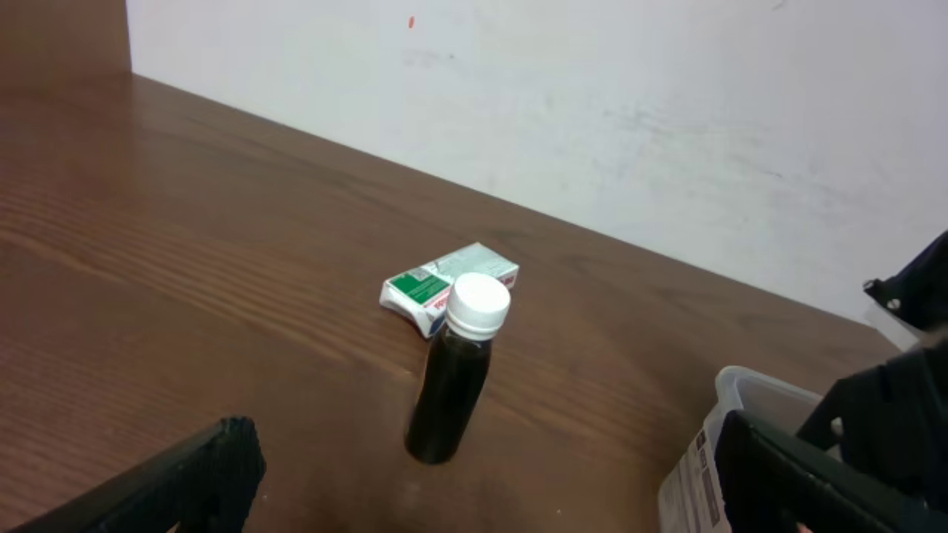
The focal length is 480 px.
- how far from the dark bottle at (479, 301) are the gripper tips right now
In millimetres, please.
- 136 mm
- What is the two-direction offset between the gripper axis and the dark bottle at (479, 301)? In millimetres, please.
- right by 1 mm and down by 44 mm
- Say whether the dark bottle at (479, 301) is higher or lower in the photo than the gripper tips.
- higher
